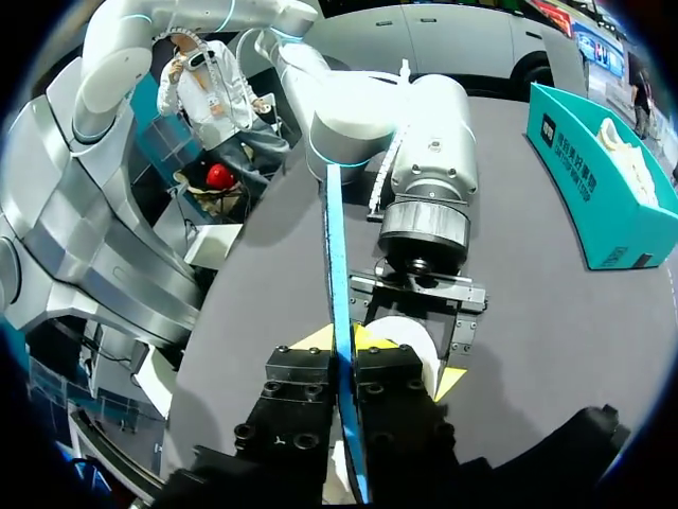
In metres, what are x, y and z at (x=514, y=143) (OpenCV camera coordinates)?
(0.382, -0.223, 0.349)

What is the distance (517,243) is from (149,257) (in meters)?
0.840

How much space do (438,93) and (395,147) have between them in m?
0.099

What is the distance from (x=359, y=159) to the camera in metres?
0.284

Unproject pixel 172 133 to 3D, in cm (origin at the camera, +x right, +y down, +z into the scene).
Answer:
(-153.9, -101.5, 141.7)

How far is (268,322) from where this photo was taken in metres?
0.287

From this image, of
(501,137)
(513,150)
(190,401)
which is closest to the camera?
(190,401)

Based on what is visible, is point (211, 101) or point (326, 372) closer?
point (326, 372)

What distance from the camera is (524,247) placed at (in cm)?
23.0

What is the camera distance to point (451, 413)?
0.159m

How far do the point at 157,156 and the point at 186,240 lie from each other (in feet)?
4.027

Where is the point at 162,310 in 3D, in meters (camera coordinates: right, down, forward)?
(-0.517, 0.188, 0.476)

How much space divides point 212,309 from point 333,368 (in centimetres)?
33.2

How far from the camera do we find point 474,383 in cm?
16.9

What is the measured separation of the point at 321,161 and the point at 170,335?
0.707 meters

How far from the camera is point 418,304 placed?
24.2cm

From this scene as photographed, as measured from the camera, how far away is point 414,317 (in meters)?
0.235

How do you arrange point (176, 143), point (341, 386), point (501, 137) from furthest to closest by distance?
point (176, 143) > point (501, 137) > point (341, 386)

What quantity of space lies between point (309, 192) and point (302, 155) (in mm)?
175

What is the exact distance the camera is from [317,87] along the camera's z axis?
301 millimetres

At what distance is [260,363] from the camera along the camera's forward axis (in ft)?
0.832

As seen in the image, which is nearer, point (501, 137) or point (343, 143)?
point (343, 143)

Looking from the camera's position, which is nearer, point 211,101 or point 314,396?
point 314,396
